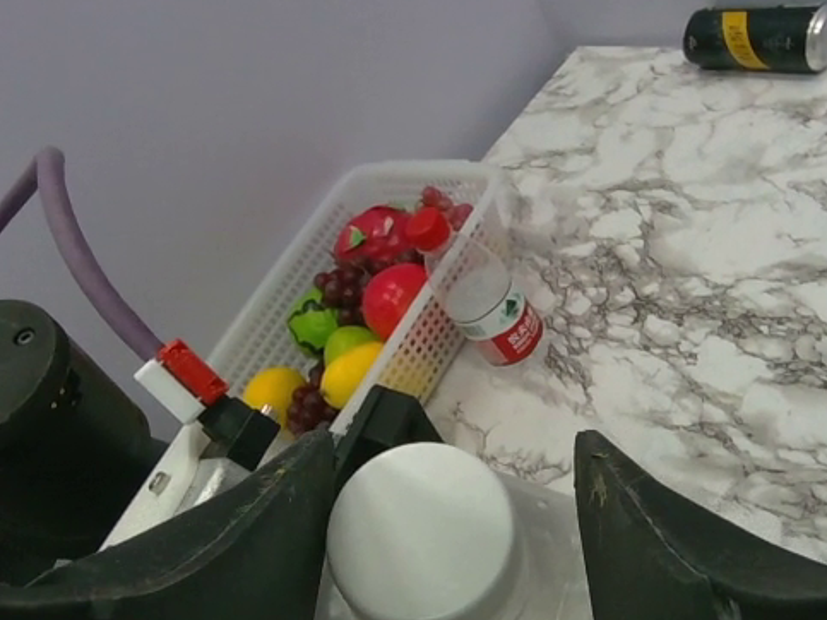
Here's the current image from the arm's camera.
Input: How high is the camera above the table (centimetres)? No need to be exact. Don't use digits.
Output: forty-four centimetres
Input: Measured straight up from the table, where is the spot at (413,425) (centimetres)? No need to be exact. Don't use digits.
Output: twenty-eight centimetres
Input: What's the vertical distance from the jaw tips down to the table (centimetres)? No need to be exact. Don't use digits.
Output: thirty-three centimetres
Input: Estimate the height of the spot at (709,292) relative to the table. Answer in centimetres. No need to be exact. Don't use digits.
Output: zero centimetres
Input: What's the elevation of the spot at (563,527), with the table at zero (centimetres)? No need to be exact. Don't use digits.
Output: twenty-nine centimetres
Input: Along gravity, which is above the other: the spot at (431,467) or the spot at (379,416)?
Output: the spot at (431,467)
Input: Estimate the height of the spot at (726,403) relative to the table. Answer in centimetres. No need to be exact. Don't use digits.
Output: zero centimetres
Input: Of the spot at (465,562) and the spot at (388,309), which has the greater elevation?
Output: the spot at (465,562)
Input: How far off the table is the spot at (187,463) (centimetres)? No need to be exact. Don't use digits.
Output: thirty-five centimetres
